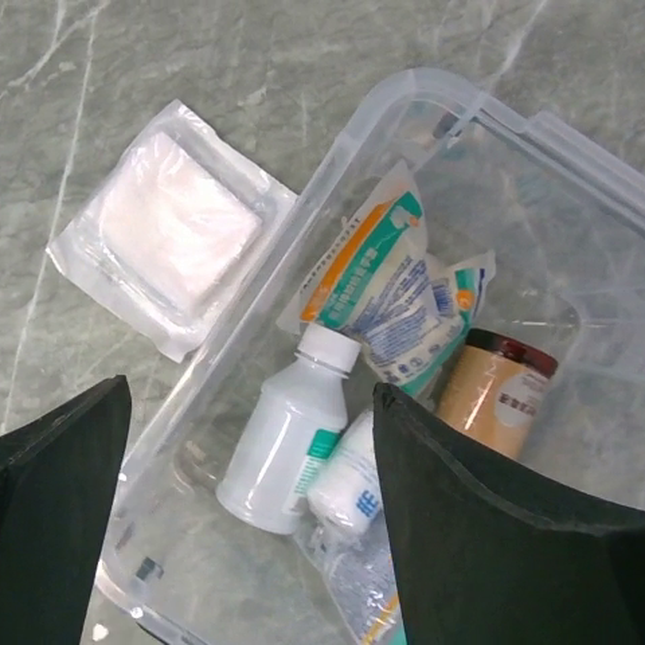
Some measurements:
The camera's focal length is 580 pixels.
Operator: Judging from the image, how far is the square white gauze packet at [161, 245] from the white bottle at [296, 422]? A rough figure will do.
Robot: distance from the square white gauze packet at [161, 245] to the white bottle at [296, 422] is roughly 4in
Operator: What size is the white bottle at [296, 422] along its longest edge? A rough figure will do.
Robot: Along its longest axis, the white bottle at [296, 422] measures 4in.
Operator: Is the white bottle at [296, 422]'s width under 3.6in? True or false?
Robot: True.
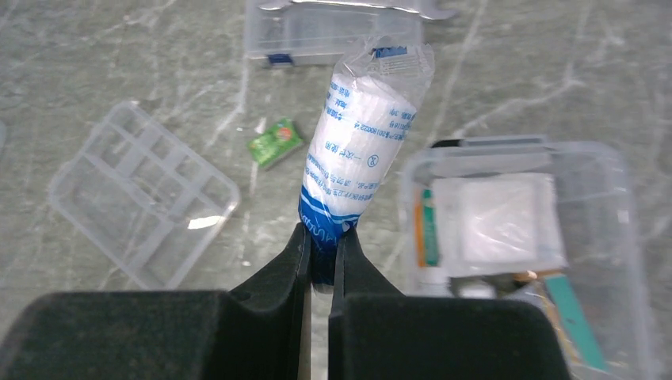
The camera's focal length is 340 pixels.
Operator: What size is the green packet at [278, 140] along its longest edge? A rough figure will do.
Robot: Along its longest axis, the green packet at [278, 140] measures 2in.
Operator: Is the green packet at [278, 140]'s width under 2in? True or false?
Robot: True.
